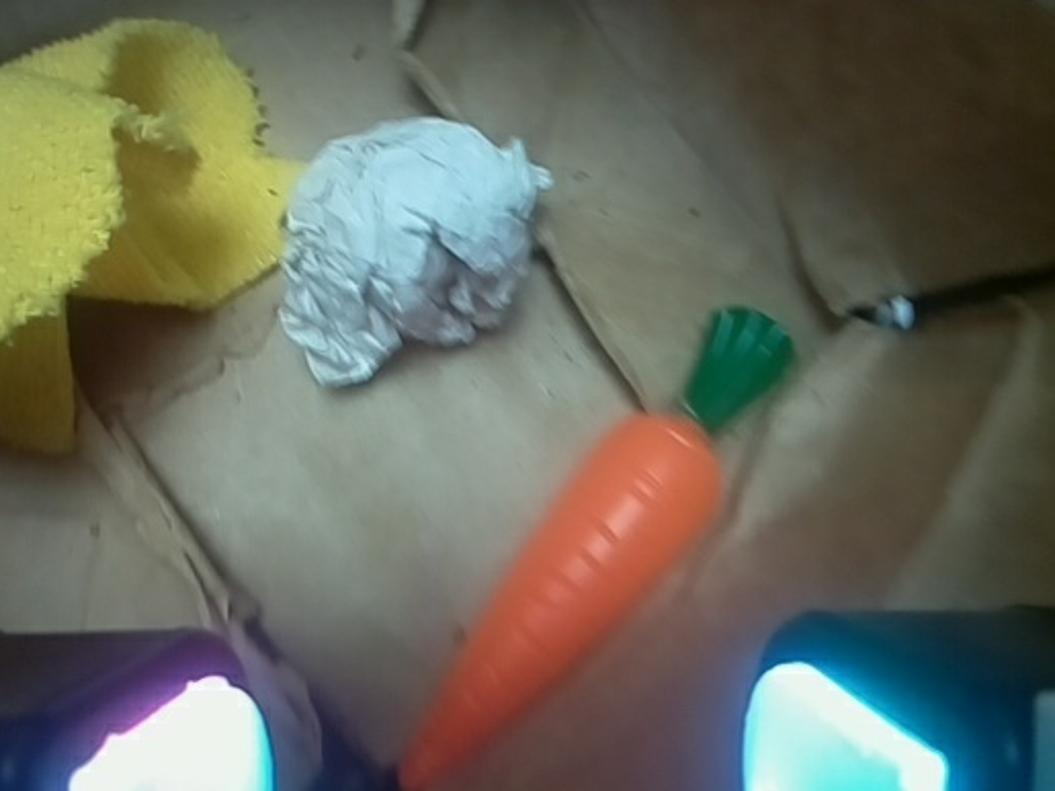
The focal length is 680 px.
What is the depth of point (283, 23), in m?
0.171
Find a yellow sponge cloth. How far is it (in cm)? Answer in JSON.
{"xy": [25, 226], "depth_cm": 10.4}
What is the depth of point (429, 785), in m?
0.143
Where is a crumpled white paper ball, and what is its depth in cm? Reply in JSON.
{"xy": [412, 242], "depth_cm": 12.3}
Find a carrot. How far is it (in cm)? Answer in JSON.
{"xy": [586, 564], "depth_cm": 15.0}
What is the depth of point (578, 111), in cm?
17.6
